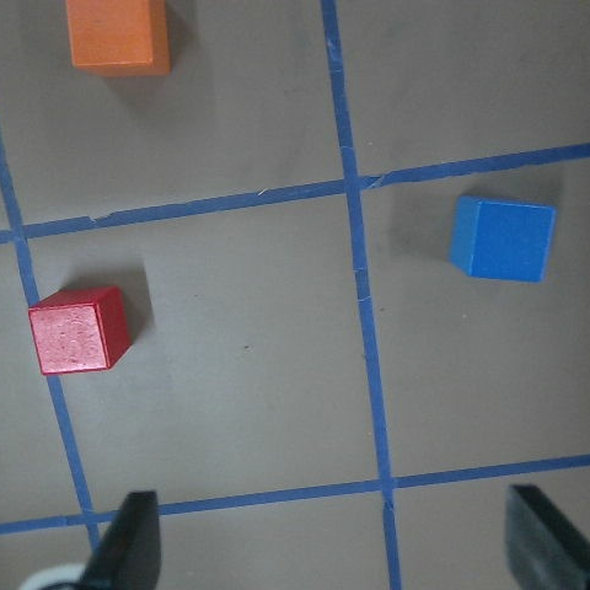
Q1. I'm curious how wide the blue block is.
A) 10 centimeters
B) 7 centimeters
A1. B) 7 centimeters

